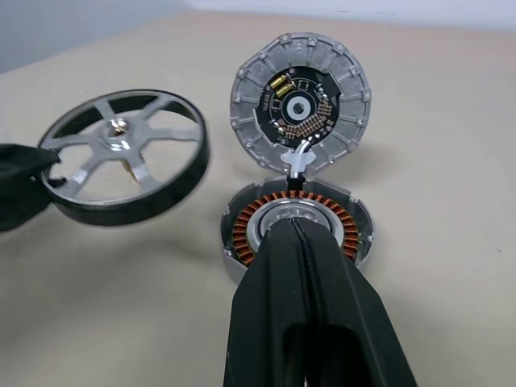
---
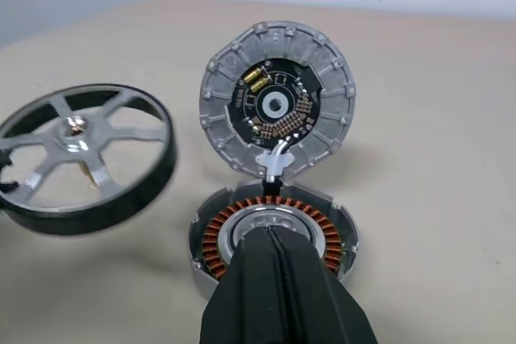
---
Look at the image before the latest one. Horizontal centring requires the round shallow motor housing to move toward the right.
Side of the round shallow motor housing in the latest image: left.
